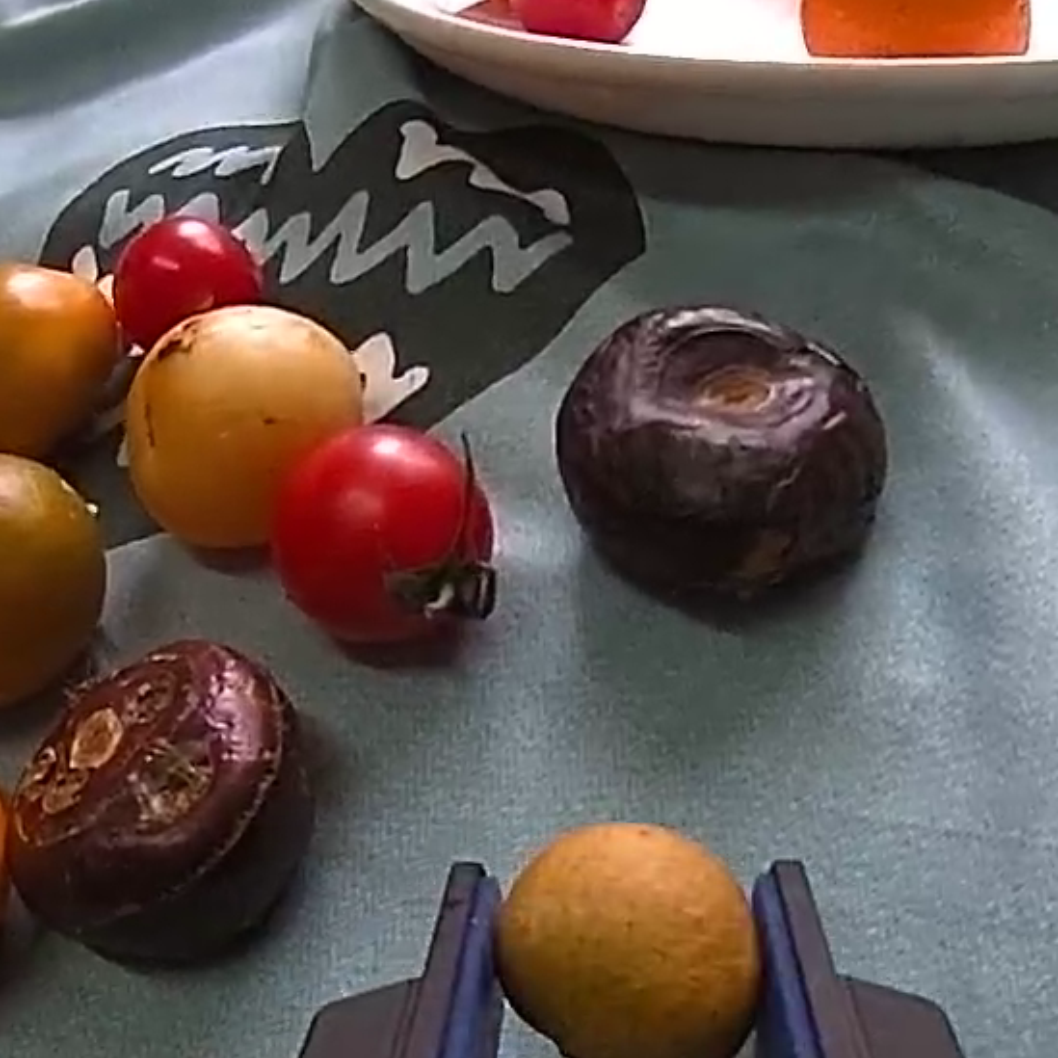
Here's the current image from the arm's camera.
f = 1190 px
<question>Between the dark fruit at (721,451) and the cherry tomato at (378,538), which has the larger pixel column number, counting from the image's left edge: the cherry tomato at (378,538) or the dark fruit at (721,451)?</question>
<answer>the dark fruit</answer>
<question>Would a robot that believes the cherry tomato at (378,538) is further left than the dark fruit at (721,451) in this view be mistaken?</question>
<answer>no</answer>
